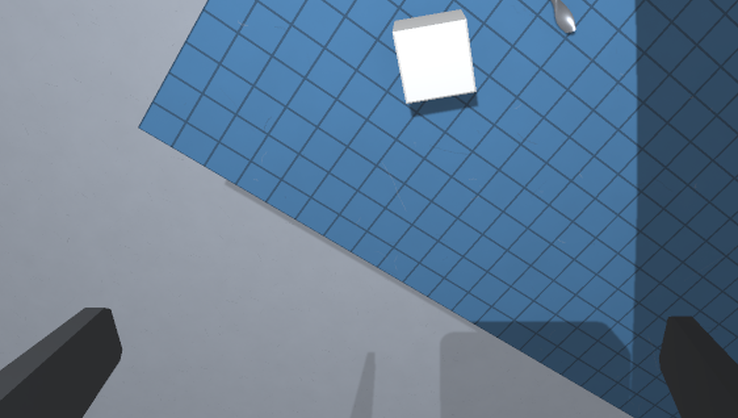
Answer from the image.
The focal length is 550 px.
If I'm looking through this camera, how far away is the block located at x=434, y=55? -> The block located at x=434, y=55 sits about 36.9 centimetres away.
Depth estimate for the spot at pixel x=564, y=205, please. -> The camera is 47.0 centimetres from the spot at pixel x=564, y=205.
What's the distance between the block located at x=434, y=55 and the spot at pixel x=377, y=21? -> Straight line: 6.7 centimetres.
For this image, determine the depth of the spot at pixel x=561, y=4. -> Close to 38.5 centimetres.
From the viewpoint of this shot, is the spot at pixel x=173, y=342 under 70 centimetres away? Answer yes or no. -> no
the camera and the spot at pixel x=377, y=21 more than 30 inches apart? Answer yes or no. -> no
